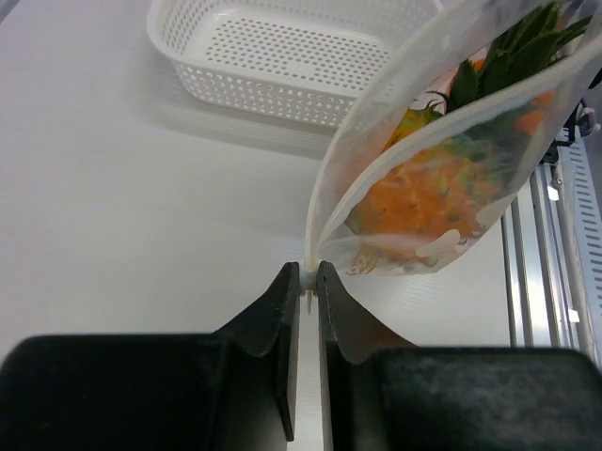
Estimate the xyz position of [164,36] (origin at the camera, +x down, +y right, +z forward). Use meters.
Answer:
(-0.227, -0.169, 0.434)

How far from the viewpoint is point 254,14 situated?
1.819 feet

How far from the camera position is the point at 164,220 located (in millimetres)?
401

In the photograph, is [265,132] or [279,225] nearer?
[279,225]

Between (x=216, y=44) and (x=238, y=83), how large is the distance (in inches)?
6.33

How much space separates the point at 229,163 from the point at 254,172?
0.032 meters

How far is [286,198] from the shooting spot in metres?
0.429

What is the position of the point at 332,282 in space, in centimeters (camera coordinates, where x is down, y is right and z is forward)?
(1.8, 0.9, 12.0)

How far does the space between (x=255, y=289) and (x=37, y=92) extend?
1.243 ft

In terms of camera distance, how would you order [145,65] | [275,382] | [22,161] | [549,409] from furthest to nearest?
[145,65] → [22,161] → [275,382] → [549,409]

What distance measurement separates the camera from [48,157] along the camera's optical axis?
42.0 cm

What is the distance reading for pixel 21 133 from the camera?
0.430 meters

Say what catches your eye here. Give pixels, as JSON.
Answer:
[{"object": "orange-yellow pineapple", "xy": [411, 199]}]

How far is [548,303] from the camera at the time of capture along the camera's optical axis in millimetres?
405

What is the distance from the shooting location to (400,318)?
382 millimetres

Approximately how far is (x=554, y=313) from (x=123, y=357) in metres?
0.476

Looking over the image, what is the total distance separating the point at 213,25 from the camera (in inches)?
21.09

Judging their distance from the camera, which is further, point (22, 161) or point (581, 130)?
point (581, 130)
